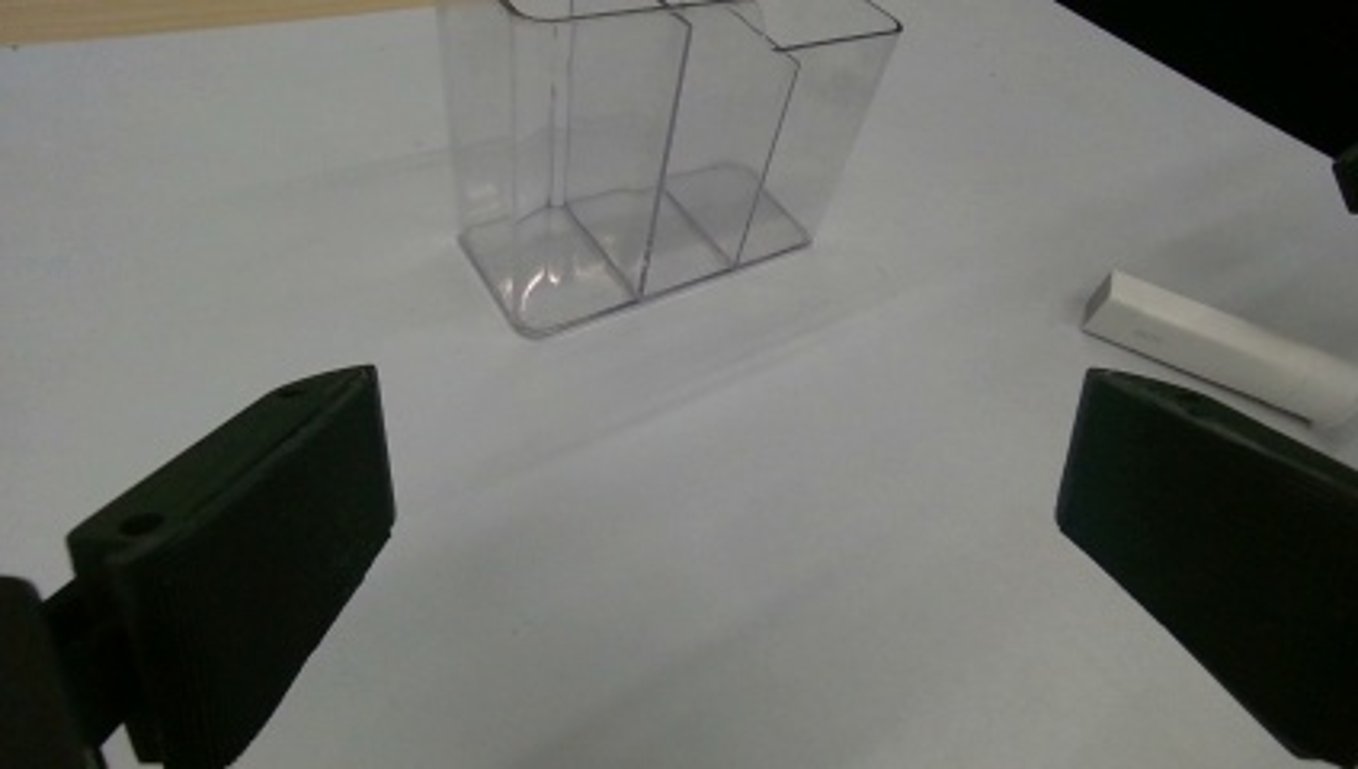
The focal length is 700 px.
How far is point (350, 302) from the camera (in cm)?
22.0
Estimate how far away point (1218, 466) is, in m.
0.068
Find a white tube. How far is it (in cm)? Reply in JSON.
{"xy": [1151, 322], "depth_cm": 25.5}
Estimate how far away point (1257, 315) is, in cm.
29.9
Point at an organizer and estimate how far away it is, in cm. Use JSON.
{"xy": [658, 116], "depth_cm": 18.2}
